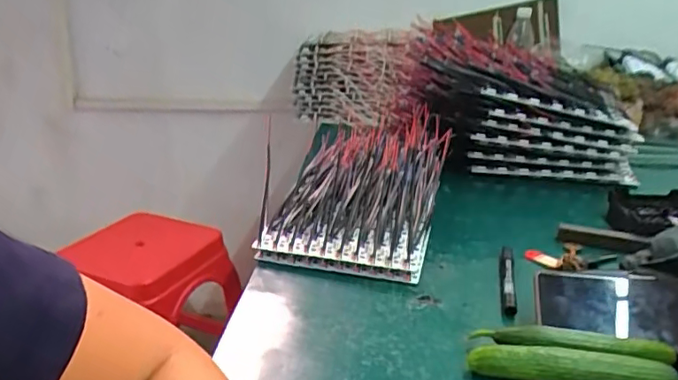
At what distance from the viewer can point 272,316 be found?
0.578m

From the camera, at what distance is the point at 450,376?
1.666ft

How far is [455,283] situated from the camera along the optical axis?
2.098 feet

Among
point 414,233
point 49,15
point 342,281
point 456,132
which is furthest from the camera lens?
point 49,15

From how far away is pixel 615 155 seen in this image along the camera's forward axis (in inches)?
36.07

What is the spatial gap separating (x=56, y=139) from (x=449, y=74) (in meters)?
1.130

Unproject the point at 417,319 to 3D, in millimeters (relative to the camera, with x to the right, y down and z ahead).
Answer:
(81, 134, 584)

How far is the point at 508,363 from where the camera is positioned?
494 mm

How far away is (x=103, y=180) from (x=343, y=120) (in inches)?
32.57

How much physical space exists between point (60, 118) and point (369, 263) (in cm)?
119.1

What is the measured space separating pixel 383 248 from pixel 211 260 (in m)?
0.687

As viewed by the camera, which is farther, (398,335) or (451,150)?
(451,150)

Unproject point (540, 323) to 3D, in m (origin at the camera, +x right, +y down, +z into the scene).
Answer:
(0.192, 0.128, 0.539)

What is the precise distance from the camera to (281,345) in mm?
535

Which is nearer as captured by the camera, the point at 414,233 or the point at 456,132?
the point at 414,233

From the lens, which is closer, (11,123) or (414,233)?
(414,233)

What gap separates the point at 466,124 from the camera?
0.919 meters

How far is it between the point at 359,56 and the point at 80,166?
932mm

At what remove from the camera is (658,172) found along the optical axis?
1.036 metres

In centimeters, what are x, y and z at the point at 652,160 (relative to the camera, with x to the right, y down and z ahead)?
(59.5, -5.6, 107.2)

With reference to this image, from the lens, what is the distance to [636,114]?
1197 millimetres

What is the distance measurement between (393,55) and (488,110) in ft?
1.157

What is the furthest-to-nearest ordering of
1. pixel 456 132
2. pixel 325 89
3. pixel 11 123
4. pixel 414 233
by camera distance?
1. pixel 11 123
2. pixel 325 89
3. pixel 456 132
4. pixel 414 233
